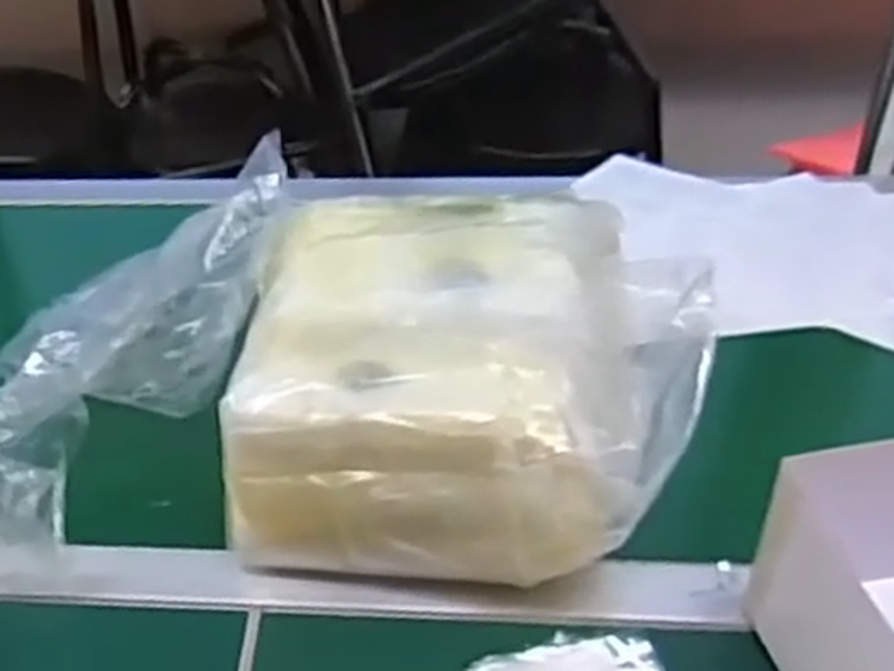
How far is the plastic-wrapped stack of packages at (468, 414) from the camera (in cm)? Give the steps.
Opposite edges: (224, 392), (706, 389)
True size: about 26.6 cm
Size in pixels = sqrt((706 - 224)^2 + (392 - 389)^2) = 482 px
Focal length: about 1160 px
Depth = focal length * true size / size in pixels = 1160 * 26.6 / 482 = 64.0 cm
